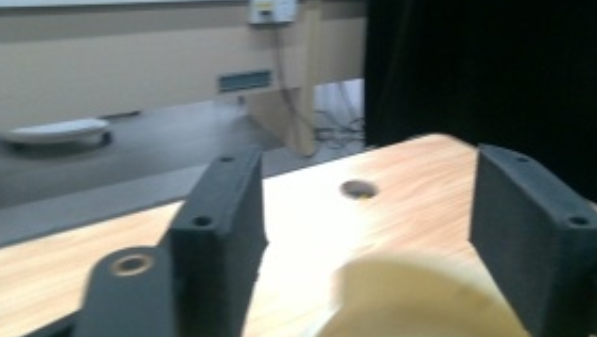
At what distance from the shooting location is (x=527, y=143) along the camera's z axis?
143.1 centimetres

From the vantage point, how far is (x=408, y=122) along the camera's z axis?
1673 mm

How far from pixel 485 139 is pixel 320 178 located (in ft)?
3.678

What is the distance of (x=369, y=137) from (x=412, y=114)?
0.596 ft

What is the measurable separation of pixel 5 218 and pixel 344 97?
53.98 inches

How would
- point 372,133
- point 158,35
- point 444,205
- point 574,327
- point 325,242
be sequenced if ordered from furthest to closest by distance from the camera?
point 372,133 > point 158,35 > point 444,205 > point 325,242 > point 574,327

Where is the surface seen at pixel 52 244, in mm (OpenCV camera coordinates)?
(-257, 79, 498)

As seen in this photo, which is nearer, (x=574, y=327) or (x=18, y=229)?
(x=574, y=327)

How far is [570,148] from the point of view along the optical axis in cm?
131.0

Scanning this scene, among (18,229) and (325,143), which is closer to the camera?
(18,229)

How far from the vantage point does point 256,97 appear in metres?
2.195

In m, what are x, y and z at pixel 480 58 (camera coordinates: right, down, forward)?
(0.611, -0.368, 1.507)

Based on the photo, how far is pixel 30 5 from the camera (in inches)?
48.97

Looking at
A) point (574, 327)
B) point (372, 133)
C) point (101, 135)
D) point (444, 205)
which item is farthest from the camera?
point (101, 135)

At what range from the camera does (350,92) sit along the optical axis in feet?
6.950

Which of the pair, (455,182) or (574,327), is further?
(455,182)

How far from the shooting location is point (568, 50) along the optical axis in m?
1.246

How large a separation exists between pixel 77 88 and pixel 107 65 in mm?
112

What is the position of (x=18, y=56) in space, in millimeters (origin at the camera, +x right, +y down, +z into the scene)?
(-769, -308, 1297)

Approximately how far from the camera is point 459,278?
15.3cm

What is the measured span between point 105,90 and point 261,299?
3.996 ft

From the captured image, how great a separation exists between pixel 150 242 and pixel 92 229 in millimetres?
72

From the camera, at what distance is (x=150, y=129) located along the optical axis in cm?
213.3
